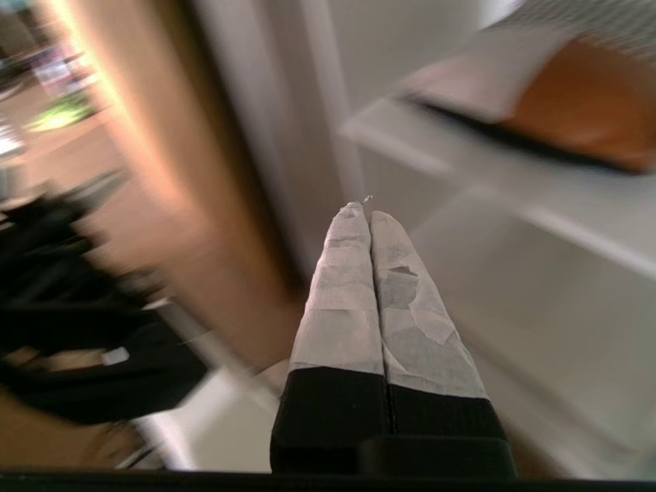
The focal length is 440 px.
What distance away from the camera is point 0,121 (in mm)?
2672

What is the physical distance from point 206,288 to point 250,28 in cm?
91.9

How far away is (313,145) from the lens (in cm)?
90.1

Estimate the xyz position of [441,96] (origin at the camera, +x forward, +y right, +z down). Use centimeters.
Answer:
(78.4, 20.1, -26.6)

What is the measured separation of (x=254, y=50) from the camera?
0.74 metres

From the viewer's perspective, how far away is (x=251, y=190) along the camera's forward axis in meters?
1.05

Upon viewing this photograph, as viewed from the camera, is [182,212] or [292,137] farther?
[182,212]

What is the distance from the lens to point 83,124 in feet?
7.74

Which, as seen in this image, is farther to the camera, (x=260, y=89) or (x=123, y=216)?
(x=123, y=216)

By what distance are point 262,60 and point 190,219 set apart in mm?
1020

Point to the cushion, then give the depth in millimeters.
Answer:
(581, 96), 679 millimeters

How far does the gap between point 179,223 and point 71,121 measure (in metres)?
1.28

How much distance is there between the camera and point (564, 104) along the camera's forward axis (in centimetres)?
68.2

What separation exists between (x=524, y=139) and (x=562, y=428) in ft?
1.89

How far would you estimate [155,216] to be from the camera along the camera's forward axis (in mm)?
1735

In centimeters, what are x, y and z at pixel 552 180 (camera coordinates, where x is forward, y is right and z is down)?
(63.4, 32.1, -9.4)

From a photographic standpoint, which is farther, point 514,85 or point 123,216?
point 123,216

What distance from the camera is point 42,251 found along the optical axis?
597 millimetres
